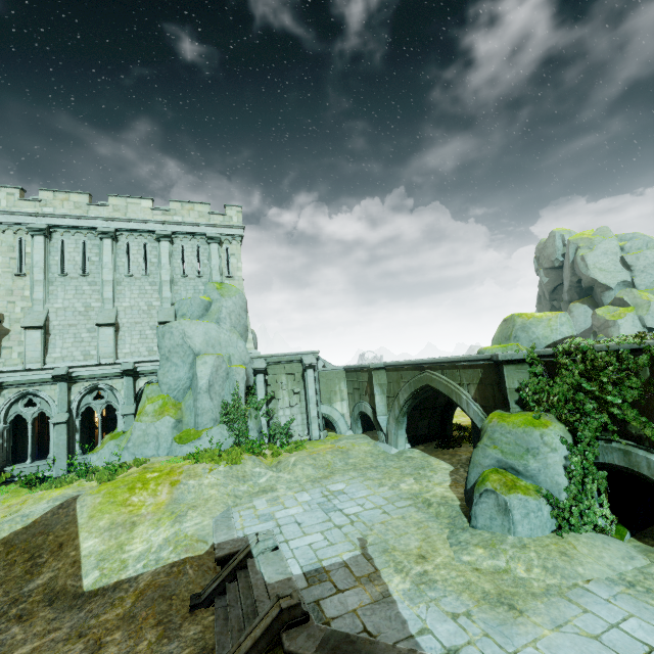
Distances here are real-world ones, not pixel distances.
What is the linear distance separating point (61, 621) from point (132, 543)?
238 centimetres

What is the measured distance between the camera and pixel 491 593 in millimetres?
7012

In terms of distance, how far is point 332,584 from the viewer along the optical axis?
25.6ft

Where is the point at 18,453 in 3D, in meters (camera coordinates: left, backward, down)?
(18.45, -19.58, 7.56)

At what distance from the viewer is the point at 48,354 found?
18375 mm

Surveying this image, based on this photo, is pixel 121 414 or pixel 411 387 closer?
pixel 411 387

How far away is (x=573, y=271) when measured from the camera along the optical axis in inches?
1583

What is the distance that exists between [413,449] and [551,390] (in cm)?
1003

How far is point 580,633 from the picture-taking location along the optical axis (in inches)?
231

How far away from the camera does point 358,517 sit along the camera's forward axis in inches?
434

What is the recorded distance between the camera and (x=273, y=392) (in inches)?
874

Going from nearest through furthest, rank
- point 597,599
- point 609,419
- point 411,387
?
point 597,599 < point 609,419 < point 411,387

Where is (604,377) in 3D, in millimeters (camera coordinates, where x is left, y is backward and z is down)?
(-7192, -8477, 1311)

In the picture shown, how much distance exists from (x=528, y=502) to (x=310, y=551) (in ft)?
20.0

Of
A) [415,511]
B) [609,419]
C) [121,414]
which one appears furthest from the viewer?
[121,414]

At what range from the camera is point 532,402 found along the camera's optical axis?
1030 centimetres

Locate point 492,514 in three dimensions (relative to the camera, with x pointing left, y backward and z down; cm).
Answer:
(-459, -910, 522)

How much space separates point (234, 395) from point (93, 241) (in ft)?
42.7

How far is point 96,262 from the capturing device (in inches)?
794

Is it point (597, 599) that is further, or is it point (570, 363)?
point (570, 363)

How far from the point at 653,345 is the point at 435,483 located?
8.71 meters

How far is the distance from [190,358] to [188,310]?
3.24m

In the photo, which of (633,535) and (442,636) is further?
(633,535)
